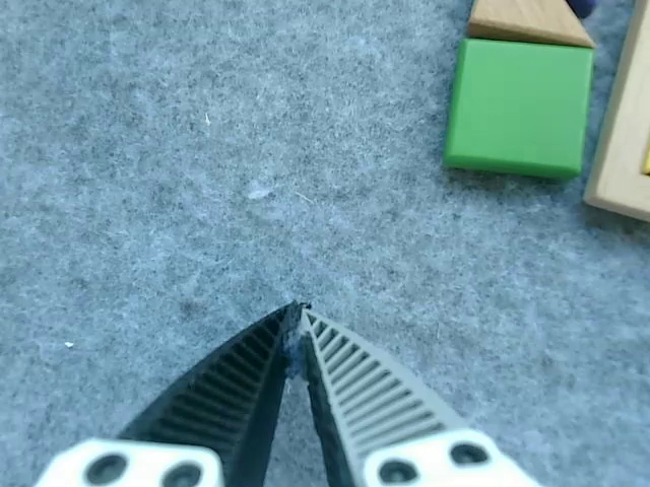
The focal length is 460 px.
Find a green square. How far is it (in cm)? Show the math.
Location: (520, 103)
Opposite edges: (452, 100), (587, 115)
Apparent span = sqrt((587 - 452)**2 + (115 - 100)**2) = 136 px
True span ~ 3.4 cm
Distance from the camera = focal length * true span / apparent span = 460 * 3.4 / 136 = 11.5 cm
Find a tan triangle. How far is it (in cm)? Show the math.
Location: (524, 20)
Opposite edges: (471, 15), (580, 24)
Apparent span = sqrt((580 - 471)**2 + (24 - 15)**2) = 109 px
True span ~ 2.9 cm
Distance from the camera = focal length * true span / apparent span = 460 * 2.9 / 109 = 12.2 cm
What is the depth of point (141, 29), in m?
0.147
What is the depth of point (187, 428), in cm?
8.2
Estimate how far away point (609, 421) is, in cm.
12.0
